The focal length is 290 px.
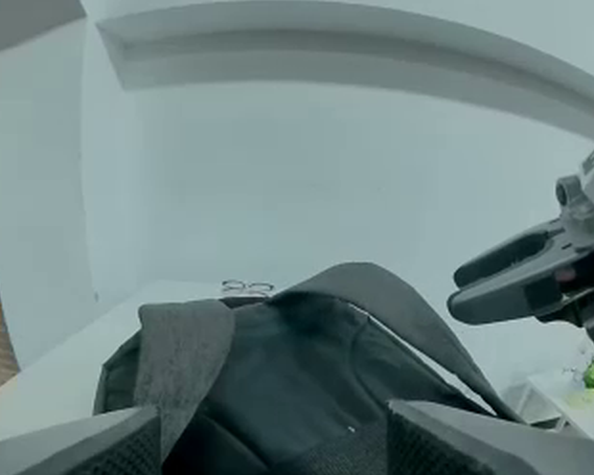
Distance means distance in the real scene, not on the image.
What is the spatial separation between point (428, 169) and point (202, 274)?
2.450 ft

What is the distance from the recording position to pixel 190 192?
32.42 inches

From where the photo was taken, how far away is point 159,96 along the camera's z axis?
770 millimetres

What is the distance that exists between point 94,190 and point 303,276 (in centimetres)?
64.0

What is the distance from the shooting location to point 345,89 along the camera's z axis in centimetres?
76.8

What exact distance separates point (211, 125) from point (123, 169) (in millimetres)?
305

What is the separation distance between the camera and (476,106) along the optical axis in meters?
0.768

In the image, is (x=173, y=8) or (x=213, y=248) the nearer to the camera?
(x=173, y=8)

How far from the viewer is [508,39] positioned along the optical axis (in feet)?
1.983

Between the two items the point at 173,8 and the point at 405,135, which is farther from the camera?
the point at 405,135

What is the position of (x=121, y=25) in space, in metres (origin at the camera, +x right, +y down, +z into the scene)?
(-0.454, -0.580, 0.619)

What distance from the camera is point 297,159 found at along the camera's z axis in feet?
2.641

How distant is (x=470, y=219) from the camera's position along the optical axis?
83.0 centimetres

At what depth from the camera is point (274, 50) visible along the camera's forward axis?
2.452 feet

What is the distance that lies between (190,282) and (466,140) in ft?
3.052

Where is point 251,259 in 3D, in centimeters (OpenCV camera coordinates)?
(-13.5, 6.5, 85.9)

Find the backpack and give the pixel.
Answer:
[278, 416]

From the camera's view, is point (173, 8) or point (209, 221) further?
point (209, 221)
